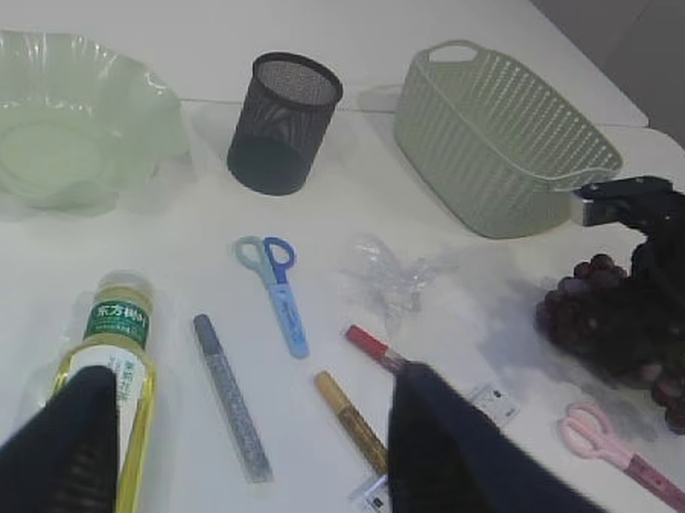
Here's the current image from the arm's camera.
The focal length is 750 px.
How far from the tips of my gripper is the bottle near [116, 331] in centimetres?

36.3

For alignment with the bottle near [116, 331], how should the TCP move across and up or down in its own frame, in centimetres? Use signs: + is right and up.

[-8.4, -16.3]

